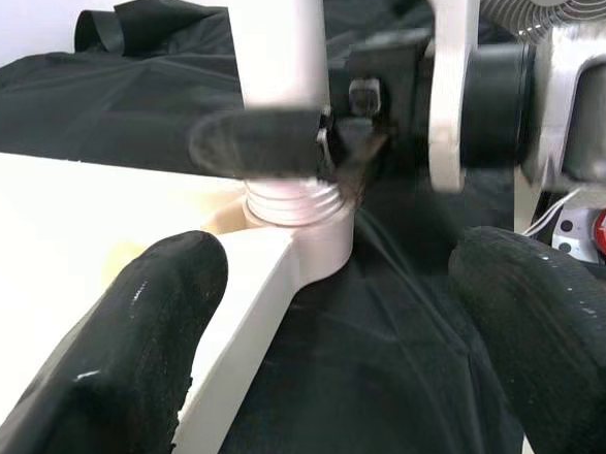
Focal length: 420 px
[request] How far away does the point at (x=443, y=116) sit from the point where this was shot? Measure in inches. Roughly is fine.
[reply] roughly 5 inches
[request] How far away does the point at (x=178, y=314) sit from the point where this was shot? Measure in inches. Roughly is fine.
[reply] roughly 3 inches
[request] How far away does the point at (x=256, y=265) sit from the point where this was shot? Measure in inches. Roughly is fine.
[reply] roughly 7 inches
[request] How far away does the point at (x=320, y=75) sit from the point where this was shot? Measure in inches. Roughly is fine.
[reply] roughly 6 inches
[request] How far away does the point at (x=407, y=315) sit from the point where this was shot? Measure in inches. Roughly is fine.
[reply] roughly 8 inches
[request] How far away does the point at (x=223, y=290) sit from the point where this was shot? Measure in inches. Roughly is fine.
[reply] roughly 4 inches
